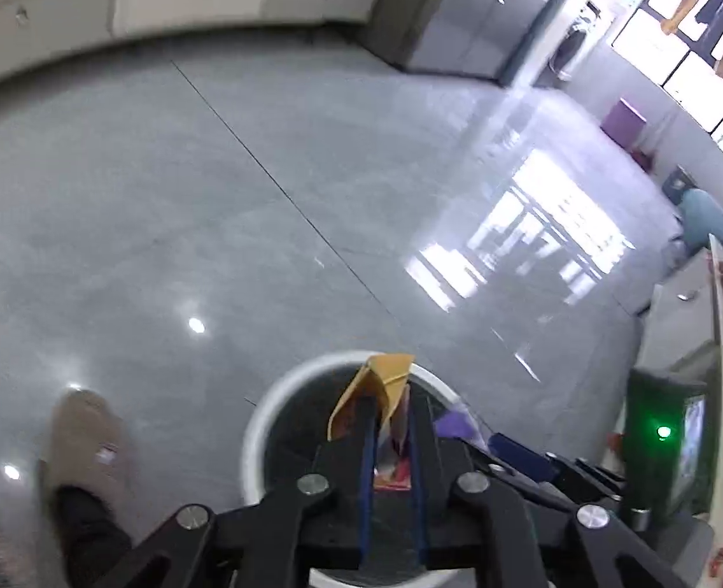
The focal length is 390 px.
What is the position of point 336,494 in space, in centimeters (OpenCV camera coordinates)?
(-0.6, 4.4, 7.8)

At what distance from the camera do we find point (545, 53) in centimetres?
202.1

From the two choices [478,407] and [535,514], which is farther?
[478,407]

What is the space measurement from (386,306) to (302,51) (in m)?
1.312

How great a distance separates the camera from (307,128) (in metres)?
1.109

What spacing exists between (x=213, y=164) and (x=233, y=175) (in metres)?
0.069

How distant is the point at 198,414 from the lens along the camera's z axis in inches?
22.09

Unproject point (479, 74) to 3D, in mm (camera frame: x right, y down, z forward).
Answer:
(666, -1292, 1961)

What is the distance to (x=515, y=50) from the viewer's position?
1936 millimetres

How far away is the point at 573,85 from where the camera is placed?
288.9cm

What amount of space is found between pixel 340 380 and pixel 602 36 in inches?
151.63

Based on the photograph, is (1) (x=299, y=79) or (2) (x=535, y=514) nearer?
(2) (x=535, y=514)

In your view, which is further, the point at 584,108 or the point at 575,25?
the point at 584,108

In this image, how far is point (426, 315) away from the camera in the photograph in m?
0.837

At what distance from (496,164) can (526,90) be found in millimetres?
1520

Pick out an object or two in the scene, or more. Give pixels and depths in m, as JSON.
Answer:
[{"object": "yellow-and-red wrapper", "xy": [375, 387], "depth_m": 0.119}]

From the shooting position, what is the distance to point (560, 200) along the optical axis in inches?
56.71

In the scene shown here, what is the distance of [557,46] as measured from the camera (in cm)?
203.2
